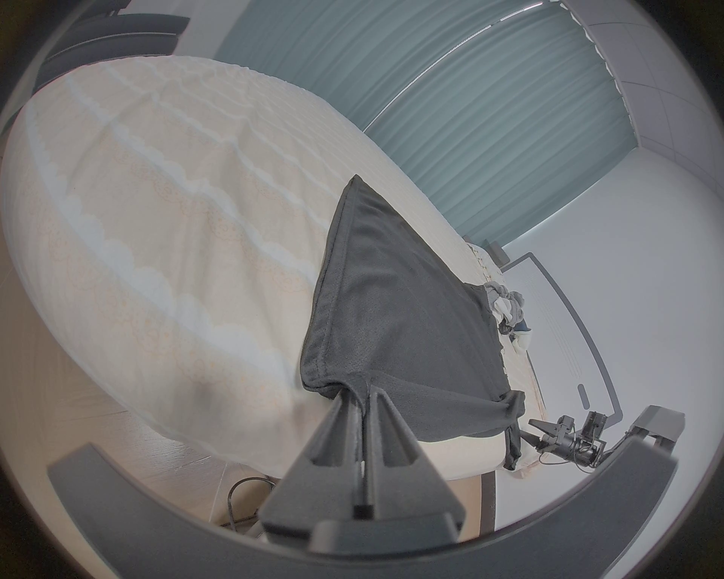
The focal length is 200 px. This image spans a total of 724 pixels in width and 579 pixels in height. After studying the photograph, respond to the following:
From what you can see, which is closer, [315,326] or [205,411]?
[205,411]

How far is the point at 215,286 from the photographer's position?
0.306ft

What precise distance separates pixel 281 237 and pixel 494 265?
154.1cm

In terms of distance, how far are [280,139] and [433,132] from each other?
1.506m

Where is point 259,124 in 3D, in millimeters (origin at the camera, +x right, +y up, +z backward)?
(-150, 244, -214)

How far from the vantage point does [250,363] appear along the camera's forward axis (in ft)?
0.295

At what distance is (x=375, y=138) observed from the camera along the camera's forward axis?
127.2 cm

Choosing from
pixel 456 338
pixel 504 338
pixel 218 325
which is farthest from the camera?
pixel 504 338

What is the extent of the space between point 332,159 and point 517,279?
175.9cm

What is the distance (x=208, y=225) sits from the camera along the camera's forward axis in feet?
0.340

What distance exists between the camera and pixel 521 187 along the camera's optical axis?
4.290 ft

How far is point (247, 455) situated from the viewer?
6.7 centimetres

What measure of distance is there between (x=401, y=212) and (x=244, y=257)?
0.413m

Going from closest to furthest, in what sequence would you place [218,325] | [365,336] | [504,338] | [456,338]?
[218,325], [365,336], [456,338], [504,338]

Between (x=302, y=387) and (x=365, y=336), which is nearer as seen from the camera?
(x=302, y=387)

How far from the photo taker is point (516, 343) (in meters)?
0.798

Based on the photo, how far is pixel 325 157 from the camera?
309 millimetres

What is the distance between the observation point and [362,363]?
13.1 cm

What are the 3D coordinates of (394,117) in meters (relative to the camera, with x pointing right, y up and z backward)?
(0.250, 1.276, -1.143)

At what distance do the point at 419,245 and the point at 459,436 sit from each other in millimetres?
312

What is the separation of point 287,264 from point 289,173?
0.138m

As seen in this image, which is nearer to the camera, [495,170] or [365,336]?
[365,336]

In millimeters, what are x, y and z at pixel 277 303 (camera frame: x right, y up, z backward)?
(-53, -8, -119)
